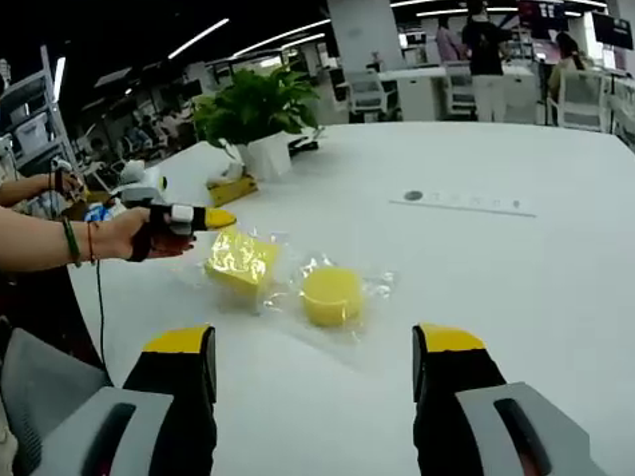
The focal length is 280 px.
The large pale yellow silicone block near (241,262) is fixed. To meet it, should the potted plant go farther from the camera or closer to the camera? Choose one of those two.
A) closer
B) farther
A
With fingers that open to 13 centimetres, is the large pale yellow silicone block near (241,262) too wide for the gripper to close around it?
A) No
B) Yes
A
Given the location of the small round yellow block near (330,289), what camera-frame translation (left/right, up/down, forward/back) would bring the large pale yellow silicone block near (241,262) to it?
A) left: 12.6 centimetres; down: 1.8 centimetres; back: 6.6 centimetres
B) right: 12.6 centimetres; down: 1.8 centimetres; back: 6.6 centimetres
B
Which vertical direction in the frame gets the potted plant over to the large pale yellow silicone block near (241,262)?
A) up
B) down
B
